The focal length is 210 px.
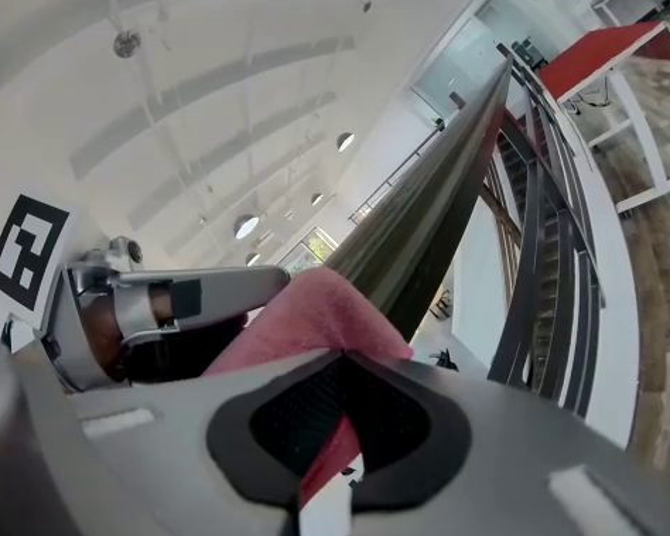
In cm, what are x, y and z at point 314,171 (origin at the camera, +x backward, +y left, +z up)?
(-579.5, 60.9, 277.3)

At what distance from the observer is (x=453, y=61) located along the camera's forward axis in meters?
2.963

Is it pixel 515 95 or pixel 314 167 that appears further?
pixel 314 167

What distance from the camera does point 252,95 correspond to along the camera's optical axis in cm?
246.4

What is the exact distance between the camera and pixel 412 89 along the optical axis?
3890mm

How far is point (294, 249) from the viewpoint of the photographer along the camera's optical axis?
6.545 metres

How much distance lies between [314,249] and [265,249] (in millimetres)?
1691

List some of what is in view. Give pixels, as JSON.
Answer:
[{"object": "metal bars", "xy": [547, 300]}, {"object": "white label", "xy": [330, 526]}, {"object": "dark sloping wooden handrail", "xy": [434, 219]}]

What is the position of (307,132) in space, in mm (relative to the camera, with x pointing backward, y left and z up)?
(-4160, 632, 2980)

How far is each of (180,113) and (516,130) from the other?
3183 mm

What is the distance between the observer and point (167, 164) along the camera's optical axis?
2304 millimetres

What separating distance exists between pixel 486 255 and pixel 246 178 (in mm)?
4280

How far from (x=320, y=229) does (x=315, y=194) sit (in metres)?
1.336

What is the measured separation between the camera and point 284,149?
4.063 metres

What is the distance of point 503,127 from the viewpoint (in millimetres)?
332

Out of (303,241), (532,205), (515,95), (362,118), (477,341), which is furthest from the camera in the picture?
(303,241)

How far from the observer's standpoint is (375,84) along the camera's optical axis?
3.560 m

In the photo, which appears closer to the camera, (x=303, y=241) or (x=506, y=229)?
(x=506, y=229)
